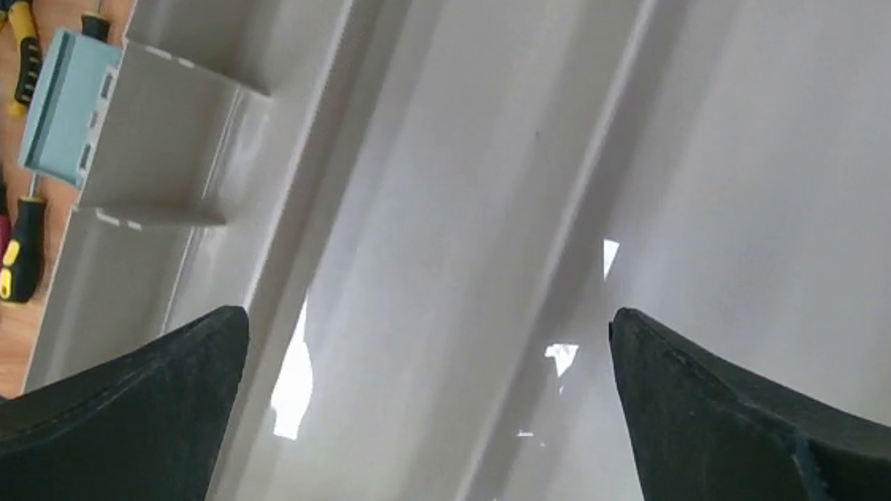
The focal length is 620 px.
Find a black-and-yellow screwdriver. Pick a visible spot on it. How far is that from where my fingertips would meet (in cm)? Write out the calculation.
Where the fingertips would meet: pixel (426, 324), depth ≈ 14.9 cm
Black-and-yellow screwdriver: pixel (22, 259), depth ≈ 46.5 cm
Forward = object depth - fingertip depth = 46.5 - 14.9 = 31.6 cm
Right of the fingertips ≈ -32.2 cm
Down from the fingertips ≈ -0.7 cm
Straight-line distance = √(forward² + right² + down²) = √(31.6² + (-32.2)² + (-0.7)²) = 45.1 cm
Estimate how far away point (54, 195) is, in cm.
47.9
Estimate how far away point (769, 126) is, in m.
0.233
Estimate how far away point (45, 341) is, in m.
0.371
